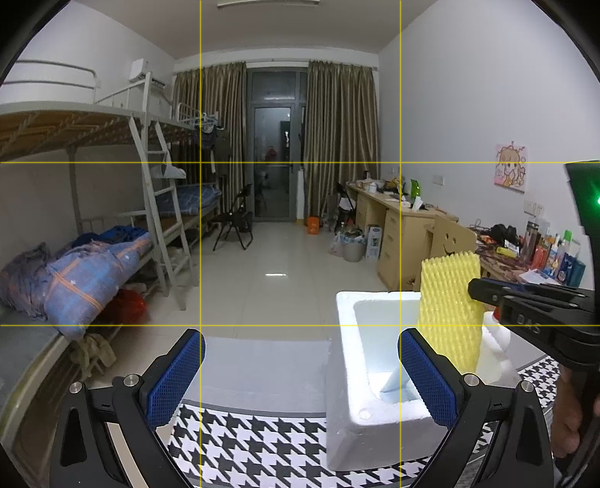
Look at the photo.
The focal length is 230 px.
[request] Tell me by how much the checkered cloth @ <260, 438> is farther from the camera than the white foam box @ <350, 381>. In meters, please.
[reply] 0.07
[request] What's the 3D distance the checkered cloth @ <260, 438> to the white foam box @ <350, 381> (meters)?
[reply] 0.18
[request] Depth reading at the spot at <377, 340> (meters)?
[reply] 0.27
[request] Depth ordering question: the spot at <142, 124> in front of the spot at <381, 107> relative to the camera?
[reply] yes
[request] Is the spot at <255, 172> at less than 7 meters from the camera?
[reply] yes
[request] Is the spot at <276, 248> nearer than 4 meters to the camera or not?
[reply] yes
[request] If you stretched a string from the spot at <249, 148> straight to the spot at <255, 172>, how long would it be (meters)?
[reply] 0.42
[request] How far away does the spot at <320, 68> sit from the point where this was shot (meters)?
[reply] 2.90
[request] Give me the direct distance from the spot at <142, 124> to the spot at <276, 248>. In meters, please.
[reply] 2.02
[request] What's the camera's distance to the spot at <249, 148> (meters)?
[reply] 3.44
